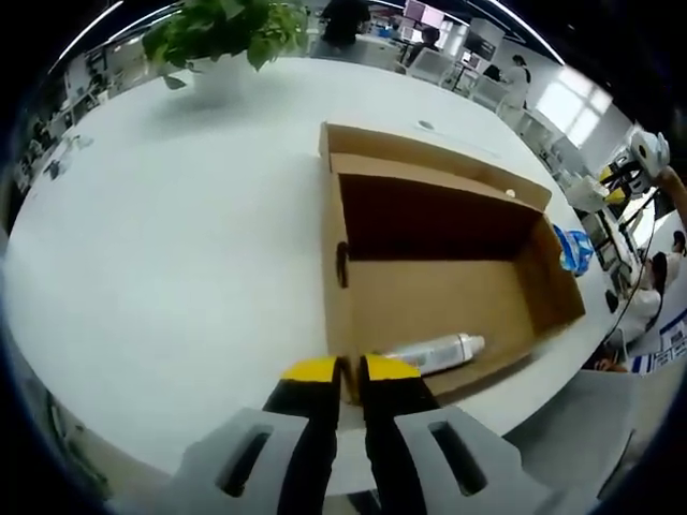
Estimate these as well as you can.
- Estimate the true distance between the surface at 209,299 and the surface at 281,247. (in centimetres) A rough figure will do.
= 9
- So how far away from us is the surface at 199,215 in this picture? (in centimetres) A rough figure will do.
= 22
- Say which is nearer to the lens: the surface at 281,247 or the surface at 483,127.
= surface at 281,247
- I need the actual distance from the surface at 170,252 to the surface at 199,215, not the on-screen one. (in centimetres) A rough figure will do.
= 6
- What's the distance from my viewpoint to the surface at 209,299? (in centimetres) A rough figure will do.
= 18
- For this image, is the surface at 463,193 less than 40 cm away from the camera?
= Yes.
